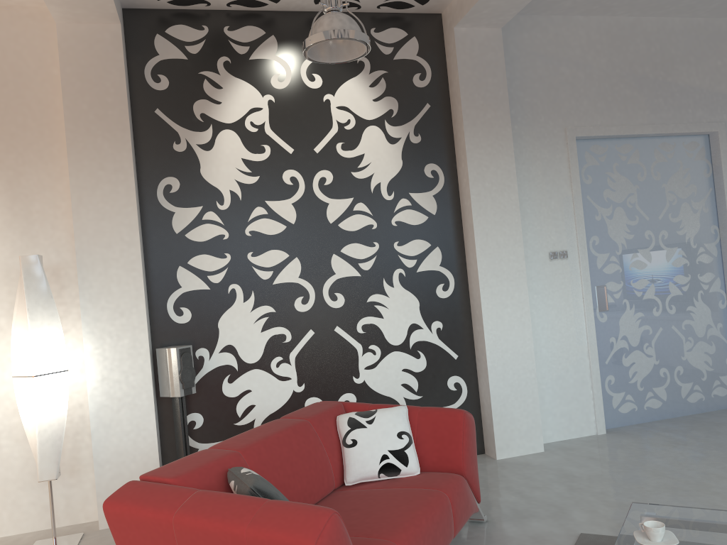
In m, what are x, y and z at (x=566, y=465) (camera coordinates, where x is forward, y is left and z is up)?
(4.44, -1.43, -1.36)

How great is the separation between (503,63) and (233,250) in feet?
8.30

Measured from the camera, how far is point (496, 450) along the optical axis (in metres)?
4.74

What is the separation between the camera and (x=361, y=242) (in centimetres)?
476

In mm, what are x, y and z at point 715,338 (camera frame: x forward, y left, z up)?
(5621, -3147, -586)

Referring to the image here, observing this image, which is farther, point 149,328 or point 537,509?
point 149,328

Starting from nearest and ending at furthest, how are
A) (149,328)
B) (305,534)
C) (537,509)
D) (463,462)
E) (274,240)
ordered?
(305,534) → (463,462) → (537,509) → (149,328) → (274,240)

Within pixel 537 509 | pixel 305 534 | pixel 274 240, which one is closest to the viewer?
pixel 305 534

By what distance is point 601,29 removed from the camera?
5.37 metres

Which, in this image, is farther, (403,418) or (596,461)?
(596,461)

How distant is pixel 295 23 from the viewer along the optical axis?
4.71m

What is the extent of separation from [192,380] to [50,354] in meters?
0.88

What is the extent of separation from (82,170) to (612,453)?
13.8 ft

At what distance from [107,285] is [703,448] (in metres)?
4.32

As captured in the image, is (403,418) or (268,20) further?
(268,20)

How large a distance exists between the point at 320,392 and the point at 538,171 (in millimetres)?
2502

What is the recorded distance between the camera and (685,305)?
5559mm

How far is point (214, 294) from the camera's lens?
14.7 feet

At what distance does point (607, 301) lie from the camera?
536cm

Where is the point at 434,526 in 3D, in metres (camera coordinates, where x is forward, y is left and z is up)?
(2.75, -0.31, -1.11)

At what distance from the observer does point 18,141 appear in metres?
4.21

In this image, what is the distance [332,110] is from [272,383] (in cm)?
208

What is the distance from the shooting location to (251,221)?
457cm
